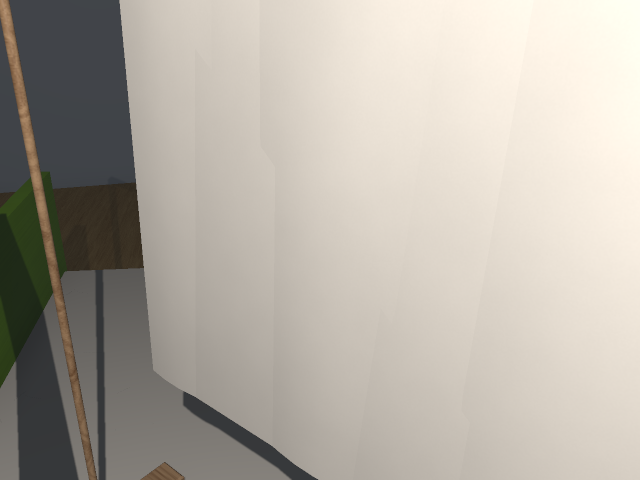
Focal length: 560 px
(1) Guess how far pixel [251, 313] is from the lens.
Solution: Somewhere near 25.5 cm.
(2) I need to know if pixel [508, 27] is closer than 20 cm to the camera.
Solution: Yes
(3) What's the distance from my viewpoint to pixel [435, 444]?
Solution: That's 21.1 cm.
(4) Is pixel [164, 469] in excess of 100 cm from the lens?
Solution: No
